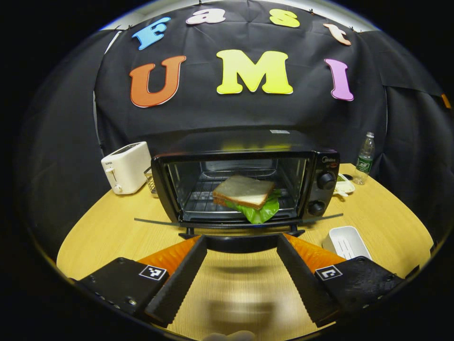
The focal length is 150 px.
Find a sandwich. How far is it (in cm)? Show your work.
Position in the image: (247, 194)
Opposite edges: (212, 192), (278, 205)
Span in the image = sqrt((278 - 212)^2 + (205 - 192)^2) = 67 px
Actual span: about 13.4 cm
Distance from the camera = focal length * actual span / span in the image = 150 * 13.4 / 67 = 30.0 cm
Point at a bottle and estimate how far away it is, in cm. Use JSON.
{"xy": [367, 150], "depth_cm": 37.5}
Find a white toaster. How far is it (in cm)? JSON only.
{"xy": [125, 165], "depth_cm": 36.4}
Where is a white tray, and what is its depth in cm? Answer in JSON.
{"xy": [344, 243], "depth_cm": 22.4}
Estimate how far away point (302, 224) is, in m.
0.302
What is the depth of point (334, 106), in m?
0.566
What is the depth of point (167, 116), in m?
0.538
